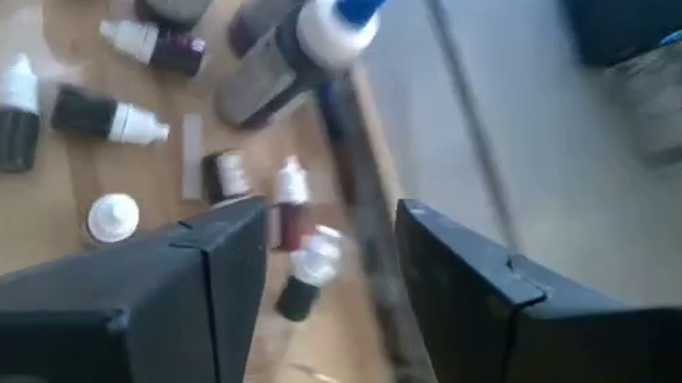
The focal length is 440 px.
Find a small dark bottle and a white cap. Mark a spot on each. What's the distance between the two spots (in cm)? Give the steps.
Small dark bottle: pixel (10, 141), depth ≈ 17.8 cm
White cap: pixel (113, 216), depth ≈ 17.7 cm
Difference in the image plane ≈ 5.2 cm
Depth difference = 17.8 − 17.7 = 0.1 cm
Distance = √(difference in the image plane² + depth difference²) = √(5.2² + 0.1²) = 5.2 cm
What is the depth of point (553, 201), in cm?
173.9
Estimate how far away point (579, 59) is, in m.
2.159
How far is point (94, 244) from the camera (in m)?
0.185
